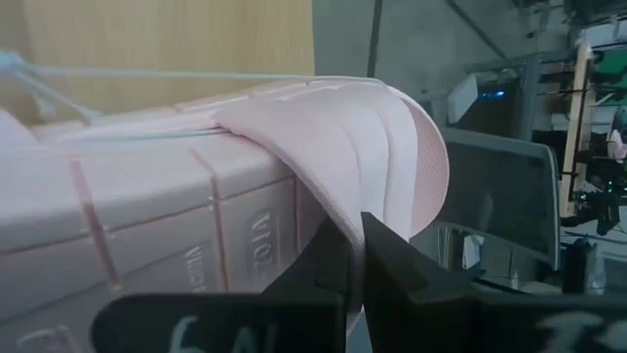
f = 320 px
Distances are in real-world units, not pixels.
**Question:** Now find how far the spot at 59,47 is from the spot at 396,73. No need to be exact.
**Answer:** Around 2113 mm

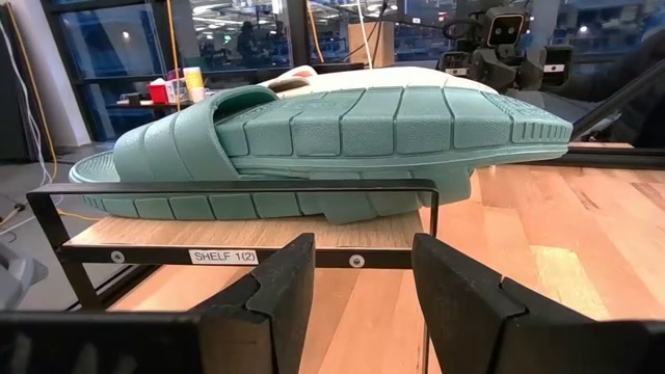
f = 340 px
**Question:** Now find how far the spot at 143,303 is from the spot at 186,92. No need to be exact.
**Answer:** Around 2176 mm

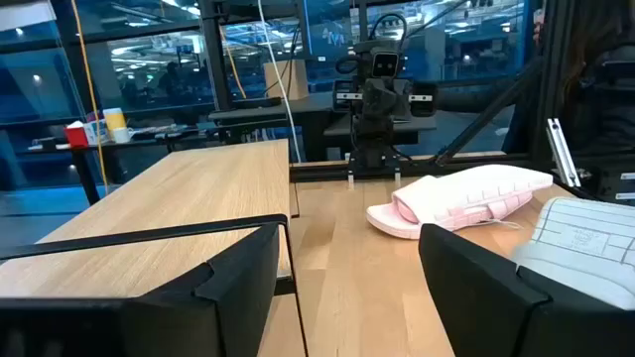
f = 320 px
**Question:** Now find how far the spot at 163,24 is from the spot at 577,278. No need to be exact.
**Answer:** Around 3621 mm

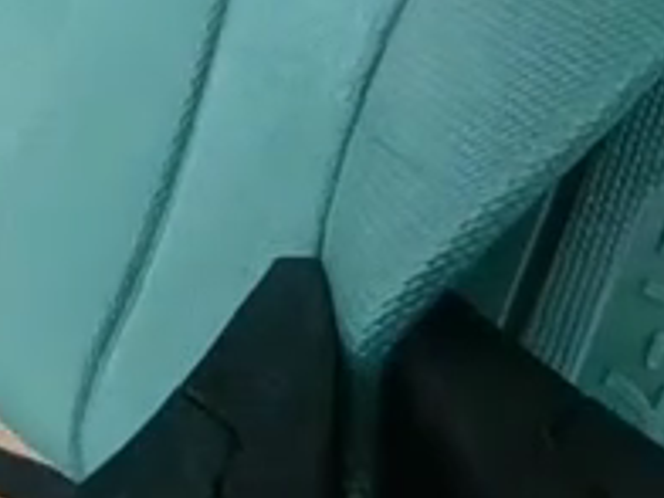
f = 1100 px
**Question:** Now find how far the spot at 113,150 is from the spot at 194,326. No need to be exact.
**Answer:** Around 23 mm

